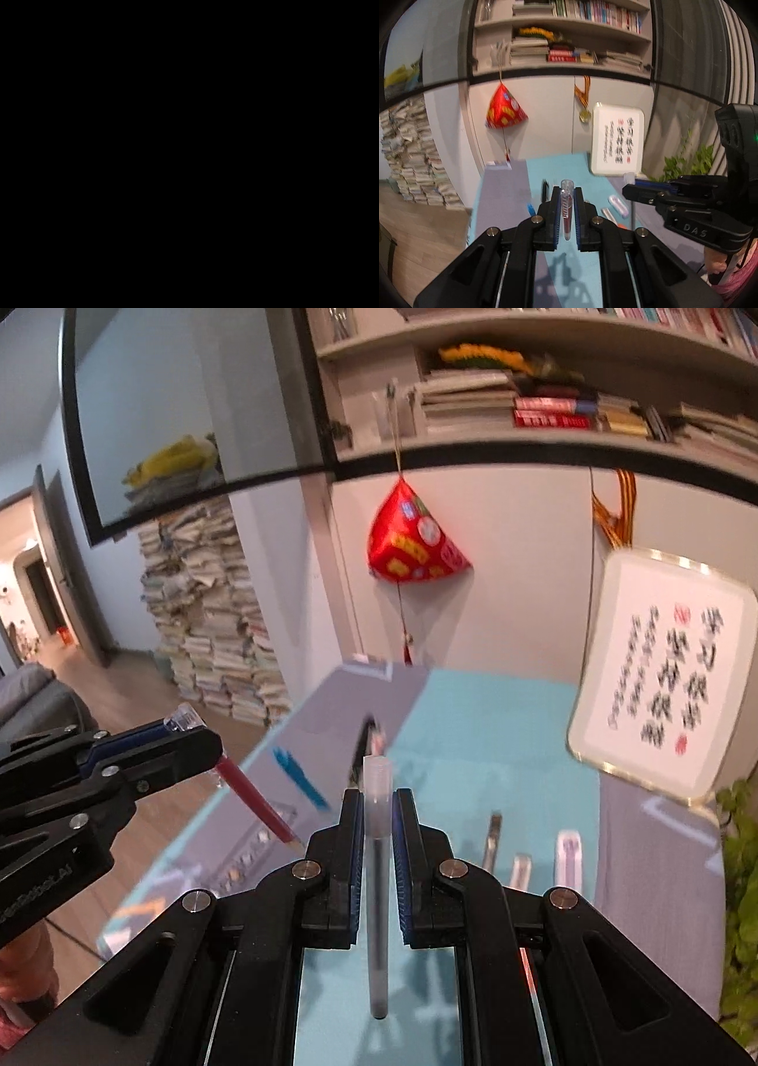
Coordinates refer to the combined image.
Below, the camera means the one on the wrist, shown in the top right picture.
The point at [673, 62] sits 22.3 in from the camera.
The photo places the point at [454, 136] at a depth of 21.3 in.
The nearer to the camera, of the point at [534, 241] and the red pen @ [566, 213], is the point at [534, 241].
Out of the point at [603, 76] and the point at [511, 64], the one further from the camera is the point at [603, 76].
Given the point at [467, 110] and the point at [639, 59], the farther one from the lens is the point at [639, 59].
The distance of the red pen @ [566, 213] from the point at [467, 110] is about 27.8 in.
